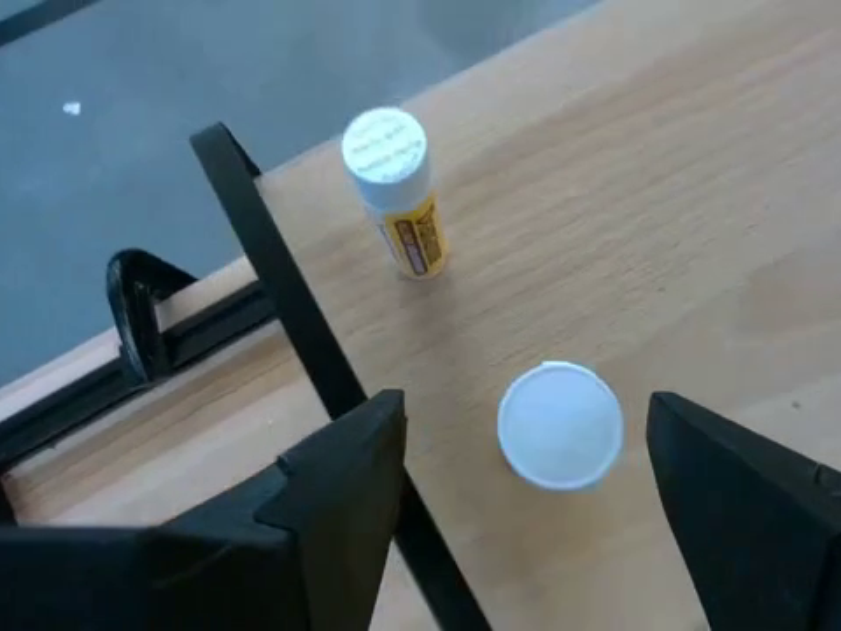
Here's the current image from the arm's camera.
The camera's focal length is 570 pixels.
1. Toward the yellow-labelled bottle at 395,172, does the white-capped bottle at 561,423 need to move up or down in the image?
up
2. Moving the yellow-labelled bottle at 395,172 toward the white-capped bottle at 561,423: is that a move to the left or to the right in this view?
right
